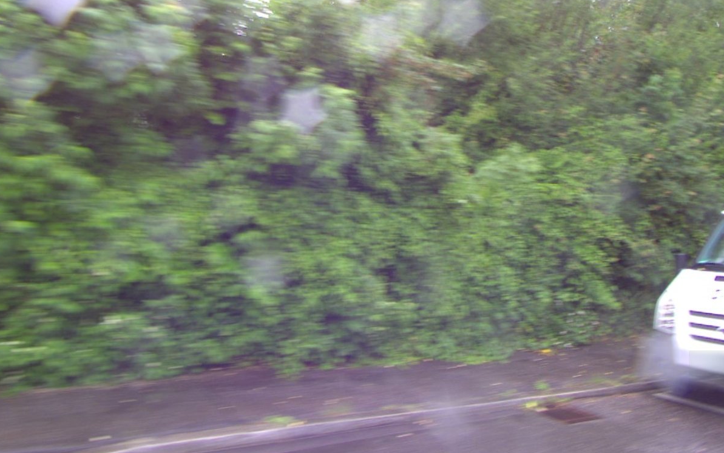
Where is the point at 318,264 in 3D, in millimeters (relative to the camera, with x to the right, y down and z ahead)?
(-475, 391, 6366)

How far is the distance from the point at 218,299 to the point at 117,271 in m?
1.08

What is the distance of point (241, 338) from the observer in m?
5.91

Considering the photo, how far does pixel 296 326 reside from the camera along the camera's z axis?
623 cm

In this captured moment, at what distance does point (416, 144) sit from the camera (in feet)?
25.1

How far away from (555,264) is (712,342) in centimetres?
342

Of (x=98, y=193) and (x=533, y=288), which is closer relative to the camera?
(x=98, y=193)

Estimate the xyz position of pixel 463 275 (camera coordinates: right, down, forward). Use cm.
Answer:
(131, 62, 782)

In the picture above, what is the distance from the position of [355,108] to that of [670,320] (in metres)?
3.91

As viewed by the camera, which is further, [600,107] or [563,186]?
[600,107]

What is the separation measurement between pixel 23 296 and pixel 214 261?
169 cm

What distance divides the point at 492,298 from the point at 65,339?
522 cm

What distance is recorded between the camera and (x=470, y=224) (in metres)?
7.82

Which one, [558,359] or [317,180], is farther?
[558,359]

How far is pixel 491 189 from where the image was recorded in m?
8.48

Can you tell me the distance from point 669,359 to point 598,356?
305cm

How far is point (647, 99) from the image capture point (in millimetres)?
9339

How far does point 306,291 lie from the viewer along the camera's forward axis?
6.37 m

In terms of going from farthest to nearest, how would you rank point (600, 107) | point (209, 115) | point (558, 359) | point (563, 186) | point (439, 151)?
1. point (600, 107)
2. point (563, 186)
3. point (558, 359)
4. point (439, 151)
5. point (209, 115)

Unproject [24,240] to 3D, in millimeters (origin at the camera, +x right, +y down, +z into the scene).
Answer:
(-2852, 117, 4894)

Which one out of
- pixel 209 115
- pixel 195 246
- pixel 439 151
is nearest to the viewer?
pixel 195 246

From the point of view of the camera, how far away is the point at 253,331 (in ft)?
20.0

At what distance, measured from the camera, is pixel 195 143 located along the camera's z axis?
6660 mm
